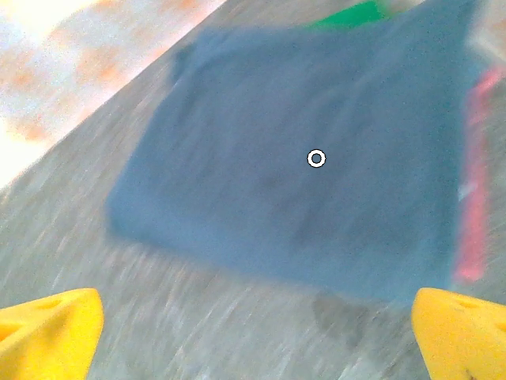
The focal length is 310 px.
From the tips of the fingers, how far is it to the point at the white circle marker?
5.1 in.
